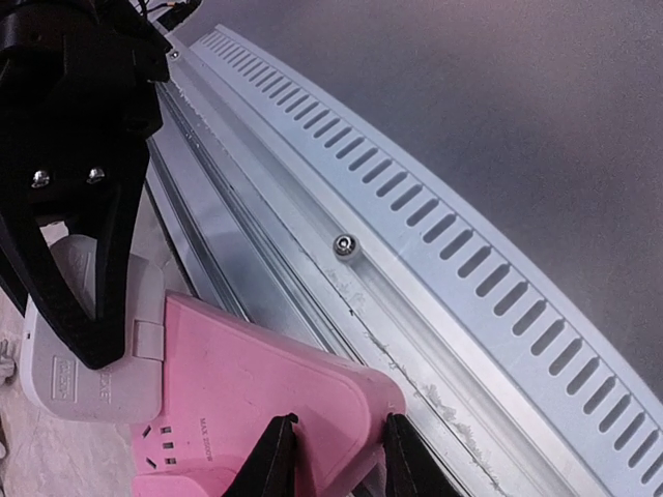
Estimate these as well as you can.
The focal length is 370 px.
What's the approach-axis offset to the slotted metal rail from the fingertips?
2.7 inches
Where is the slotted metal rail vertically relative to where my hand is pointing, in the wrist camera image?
Up 0.7 inches
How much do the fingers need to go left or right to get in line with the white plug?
Left 3.4 inches
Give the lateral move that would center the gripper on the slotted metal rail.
Right 1.7 inches
